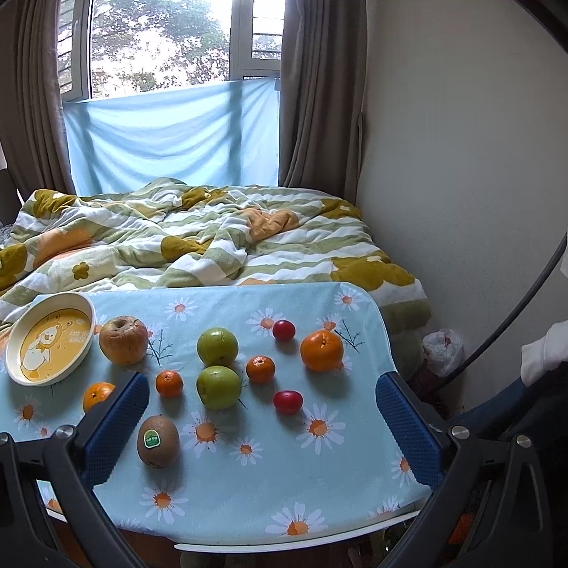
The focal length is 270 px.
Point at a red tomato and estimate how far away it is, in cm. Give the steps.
Position in the image: (288, 401)
Opposite edges: (273, 402), (303, 402)
Size in the image = 303 - 273 = 30 px
Physical size: about 3.5 cm
Distance = focal length * physical size / size in the image = 270 * 3.5 / 30 = 31.5 cm
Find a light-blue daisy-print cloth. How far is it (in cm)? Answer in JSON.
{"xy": [254, 476], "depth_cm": 25.0}
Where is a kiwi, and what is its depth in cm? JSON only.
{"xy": [157, 438], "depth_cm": 24.3}
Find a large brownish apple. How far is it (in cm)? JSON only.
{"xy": [123, 338], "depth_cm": 31.1}
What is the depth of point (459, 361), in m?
0.652
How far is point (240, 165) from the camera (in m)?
1.467
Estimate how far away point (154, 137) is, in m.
1.267
